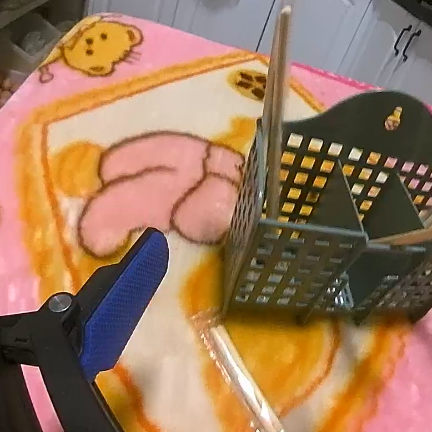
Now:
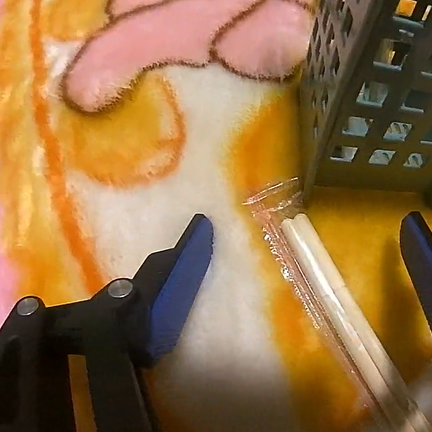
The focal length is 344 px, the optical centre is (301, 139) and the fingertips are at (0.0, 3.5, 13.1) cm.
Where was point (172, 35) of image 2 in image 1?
[146, 206]
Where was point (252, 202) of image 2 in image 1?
[194, 317]
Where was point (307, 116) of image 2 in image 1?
[226, 271]
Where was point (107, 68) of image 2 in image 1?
[106, 227]
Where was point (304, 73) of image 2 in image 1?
[227, 239]
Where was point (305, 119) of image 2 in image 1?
[225, 271]
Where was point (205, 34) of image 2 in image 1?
[167, 207]
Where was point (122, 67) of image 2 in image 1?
[116, 228]
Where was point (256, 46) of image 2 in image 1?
[199, 218]
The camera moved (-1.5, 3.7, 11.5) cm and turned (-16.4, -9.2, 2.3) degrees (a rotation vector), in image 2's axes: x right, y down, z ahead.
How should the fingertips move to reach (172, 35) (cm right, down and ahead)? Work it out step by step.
In image 1: (146, 206)
Lens distortion: too large to triangulate
Estimated depth: about 17.3 cm
Right of the camera: about -7.1 cm
Down from the camera: about -5.7 cm
Offset = (right, down, depth) - fingertips = (-7.1, -5.7, 17.3) - (0.0, 3.5, 13.1) = (-7.1, -9.2, 4.2) cm
If I closed now, would that point be between the fingertips? no
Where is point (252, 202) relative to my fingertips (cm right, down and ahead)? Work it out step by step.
In image 1: (194, 317)
Lens distortion: too large to triangulate
Estimated depth: about 12.6 cm
Right of the camera = (x - centre x) * depth / focal length = (252 - 301) * 12.6 / 344 = -1.8 cm
Down from the camera = (y - centre y) * depth / focal length = (202 - 139) * 12.6 / 344 = 2.3 cm
Offset = (right, down, depth) - fingertips = (-1.8, 2.3, 12.6) - (0.0, 3.5, 13.1) = (-1.8, -1.2, -0.5) cm
If I closed now, would that point be between the fingertips? maybe
